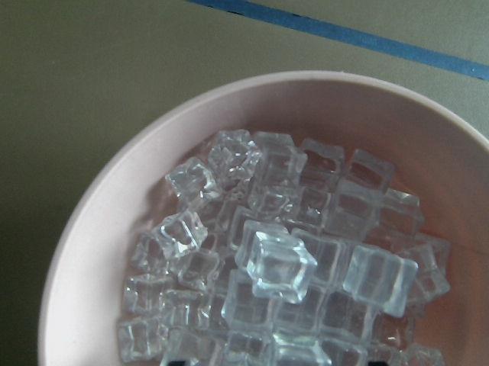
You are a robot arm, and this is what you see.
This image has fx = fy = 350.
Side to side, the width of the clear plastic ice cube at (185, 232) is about 2 cm.
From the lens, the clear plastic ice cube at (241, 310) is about 17 cm away.
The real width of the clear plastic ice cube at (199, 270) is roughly 2 cm.
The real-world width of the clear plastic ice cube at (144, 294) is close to 2 cm.
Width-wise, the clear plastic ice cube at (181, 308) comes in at 2 cm.
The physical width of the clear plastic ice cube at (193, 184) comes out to 2 cm.
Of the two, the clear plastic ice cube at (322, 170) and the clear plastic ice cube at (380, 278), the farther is the clear plastic ice cube at (322, 170).
